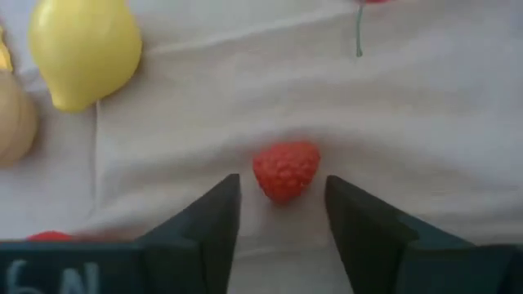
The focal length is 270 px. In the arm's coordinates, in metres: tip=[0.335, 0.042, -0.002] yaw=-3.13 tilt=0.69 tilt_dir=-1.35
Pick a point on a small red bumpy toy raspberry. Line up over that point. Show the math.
Small red bumpy toy raspberry: pixel (286, 163)
Spot straight below the gripper: (285, 192)
Offset right in the picture ~ 0.001 m
Offset up in the picture ~ 0.009 m
Picture right, in the arm's axes = (cos(yaw), sin(yaw)) = (cos(-3.13), sin(-3.13)) = (-1.000, -0.012)
Picture up, in the arm's axes = (-sin(yaw), cos(yaw)) = (0.012, -1.000)
Move = offset right * picture right + offset up * picture up = 0.001 * (-1.000, -0.012) + 0.009 * (0.012, -1.000) = (-0.001, -0.009) m
New position = tip + move = (0.335, 0.042) + (-0.001, -0.009) = (0.334, 0.033) m
Length of the move = sqrt((-0.001)**2 + (-0.009)**2) = 0.009 m
Lined up to begin with (within 0.02 m)? 0.009 < 0.02, so yes
